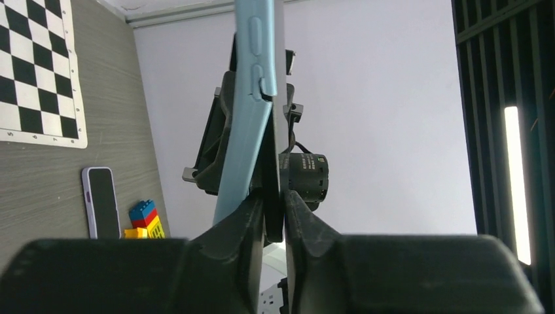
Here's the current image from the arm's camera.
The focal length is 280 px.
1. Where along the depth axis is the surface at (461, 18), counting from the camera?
Maybe 237.6 cm.
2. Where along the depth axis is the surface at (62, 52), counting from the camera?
Maybe 50.1 cm.
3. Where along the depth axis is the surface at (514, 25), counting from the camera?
Maybe 188.2 cm.
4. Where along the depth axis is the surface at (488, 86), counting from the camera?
Maybe 221.1 cm.
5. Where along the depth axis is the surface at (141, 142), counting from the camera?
Maybe 74.5 cm.
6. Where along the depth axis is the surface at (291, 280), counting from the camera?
Maybe 7.8 cm.
